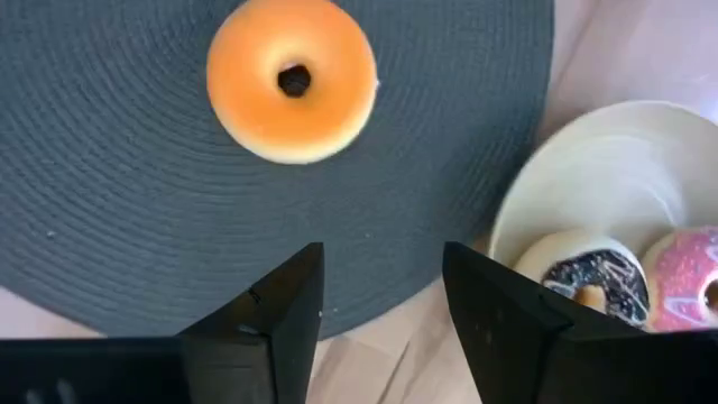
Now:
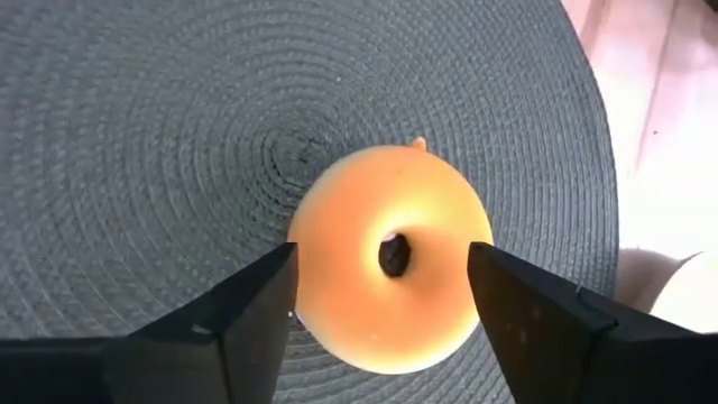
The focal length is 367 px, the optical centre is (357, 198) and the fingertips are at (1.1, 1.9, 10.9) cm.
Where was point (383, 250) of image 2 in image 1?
[284, 76]
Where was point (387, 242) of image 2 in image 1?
[288, 71]
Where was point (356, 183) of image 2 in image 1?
[250, 22]
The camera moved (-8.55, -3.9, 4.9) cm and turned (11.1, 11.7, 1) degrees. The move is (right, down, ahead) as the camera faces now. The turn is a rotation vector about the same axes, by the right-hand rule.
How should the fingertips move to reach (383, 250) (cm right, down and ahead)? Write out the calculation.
In image 1: (284, 76)
Lens distortion: small
With the camera's turn undone = (284, 76) rotated by (-11.1, -11.7, -1) degrees = (205, 148)
Disparity in x = 205 - 383 = -178 px
Pixels from centre = 205 - 357 = -152 px
Depth = (focal length * move right - pixels from centre * move ahead) / disparity = (367 * (-8.55) - (-152) * 4.9) / (-178) = (-3137.85 - (-744.8)) / (-178) = -2393.05 / (-178) = 13.4 cm
Right of the camera = (x - centre x) * depth / focal length = (383 - 357) * 13.4 / 367 = 0.9 cm
Down from the camera = (y - centre y) * depth / focal length = (250 - 198) * 13.4 / 367 = 1.9 cm
Offset = (right, down, depth) - fingertips = (0.9, 1.9, 13.4) - (1.1, 1.9, 10.9) = (-0.2, 0.0, 2.5) cm
Would closing now pinch that exact spot? no
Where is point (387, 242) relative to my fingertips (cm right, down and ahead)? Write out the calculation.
In image 1: (288, 71)
Lens distortion: small
With the camera's turn undone = (288, 71) rotated by (-11.1, -11.7, -1) degrees = (210, 143)
Disparity in x = 210 - 387 = -177 px
Pixels from centre = 210 - 357 = -147 px
Depth = (focal length * move right - pixels from centre * move ahead) / disparity = (367 * (-8.55) - (-147) * 4.9) / (-177) = (-3137.85 - (-720.3)) / (-177) = -2417.55 / (-177) = 13.7 cm
Right of the camera = (x - centre x) * depth / focal length = (387 - 357) * 13.7 / 367 = 1.1 cm
Down from the camera = (y - centre y) * depth / focal length = (242 - 198) * 13.7 / 367 = 1.6 cm
Offset = (right, down, depth) - fingertips = (1.1, 1.6, 13.7) - (1.1, 1.9, 10.9) = (0.0, -0.3, 2.8) cm
Would closing now pinch that exact spot? no
